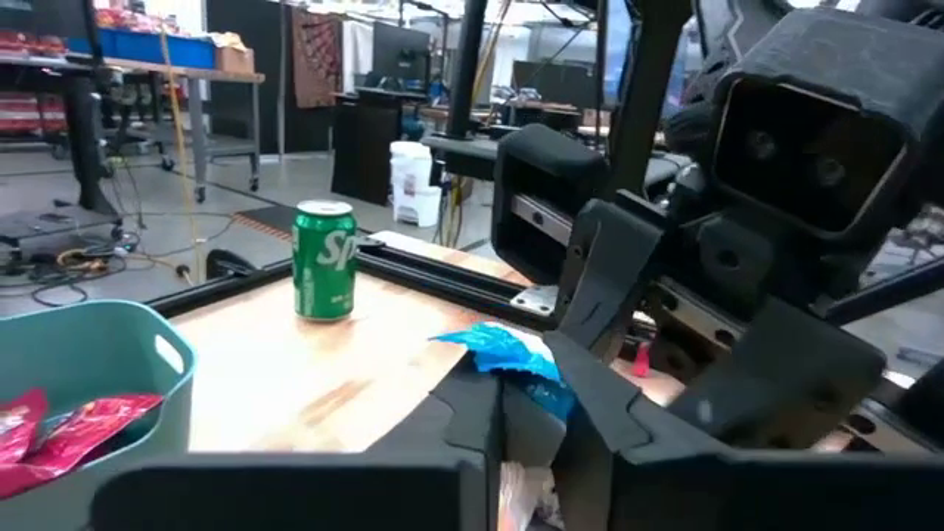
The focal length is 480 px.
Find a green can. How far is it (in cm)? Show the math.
Location: (326, 226)
Edges: (324, 201), (324, 320)
Size in pixels = 320 - 201 = 119 px
True size ≈ 12.6 cm
Distance = focal length * true size / size in pixels = 480 * 12.6 / 119 = 50.8 cm
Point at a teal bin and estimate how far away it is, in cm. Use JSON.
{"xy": [99, 348], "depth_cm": 34.6}
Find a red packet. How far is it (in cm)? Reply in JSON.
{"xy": [27, 410], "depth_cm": 30.1}
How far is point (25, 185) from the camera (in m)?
3.34
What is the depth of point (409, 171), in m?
3.72
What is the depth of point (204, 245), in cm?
297.4
